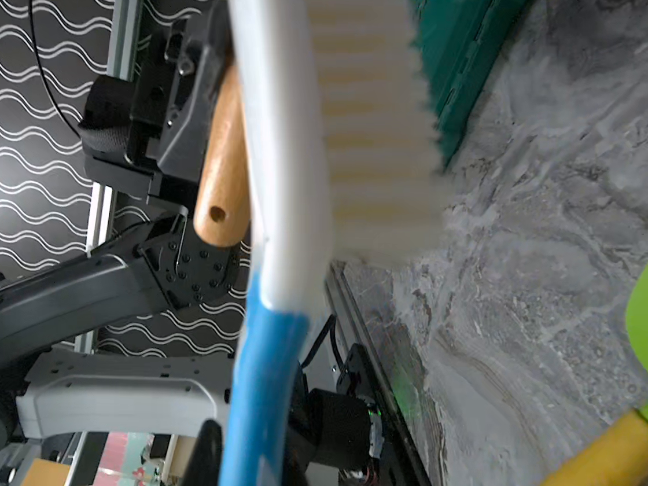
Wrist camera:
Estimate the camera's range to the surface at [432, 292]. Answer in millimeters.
386 millimeters
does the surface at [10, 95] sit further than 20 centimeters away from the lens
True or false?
true
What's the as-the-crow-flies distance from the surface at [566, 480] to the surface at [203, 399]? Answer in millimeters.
264 millimeters
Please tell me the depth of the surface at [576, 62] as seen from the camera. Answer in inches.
11.3 inches
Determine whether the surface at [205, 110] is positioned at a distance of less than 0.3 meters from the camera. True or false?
true
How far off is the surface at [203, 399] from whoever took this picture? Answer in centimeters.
35.2 centimeters
